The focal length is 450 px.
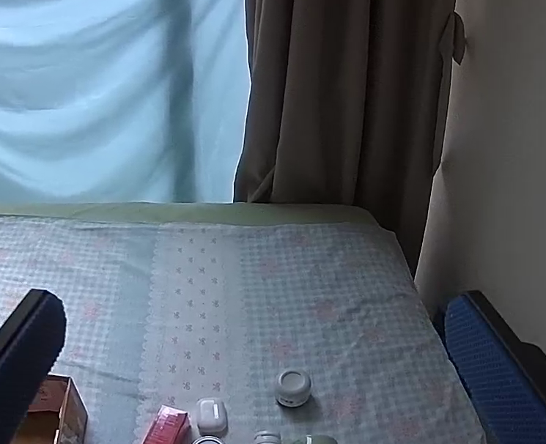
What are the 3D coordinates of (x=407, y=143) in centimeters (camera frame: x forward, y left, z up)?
(104.1, -32.6, 18.5)

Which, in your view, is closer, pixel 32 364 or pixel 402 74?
pixel 32 364

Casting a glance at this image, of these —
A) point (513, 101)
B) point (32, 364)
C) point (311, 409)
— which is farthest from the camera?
point (513, 101)

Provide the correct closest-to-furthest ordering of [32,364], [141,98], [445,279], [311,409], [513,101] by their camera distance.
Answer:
[32,364], [311,409], [513,101], [445,279], [141,98]

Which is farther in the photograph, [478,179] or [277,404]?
[478,179]

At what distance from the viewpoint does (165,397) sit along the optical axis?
2.170 ft

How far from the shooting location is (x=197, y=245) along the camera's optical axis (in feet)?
3.16

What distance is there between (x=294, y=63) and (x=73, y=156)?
726 millimetres

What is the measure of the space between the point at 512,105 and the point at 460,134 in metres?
0.21

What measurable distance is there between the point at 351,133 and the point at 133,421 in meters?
0.78

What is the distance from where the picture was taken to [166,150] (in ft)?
4.09

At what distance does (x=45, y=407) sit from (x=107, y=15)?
0.93 m

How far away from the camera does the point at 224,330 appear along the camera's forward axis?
30.81 inches

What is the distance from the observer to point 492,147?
830 mm

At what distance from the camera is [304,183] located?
3.631 ft

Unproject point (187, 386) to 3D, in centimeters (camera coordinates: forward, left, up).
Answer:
(68.4, 13.5, -26.9)

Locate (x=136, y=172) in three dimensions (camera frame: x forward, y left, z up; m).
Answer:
(1.272, 0.400, 0.141)

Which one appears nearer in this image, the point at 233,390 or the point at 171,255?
the point at 233,390

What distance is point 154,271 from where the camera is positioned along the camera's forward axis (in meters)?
0.89

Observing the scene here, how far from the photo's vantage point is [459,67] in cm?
91.4

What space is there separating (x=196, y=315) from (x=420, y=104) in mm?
666

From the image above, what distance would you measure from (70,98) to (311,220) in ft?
2.41

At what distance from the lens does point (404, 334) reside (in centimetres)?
78.6
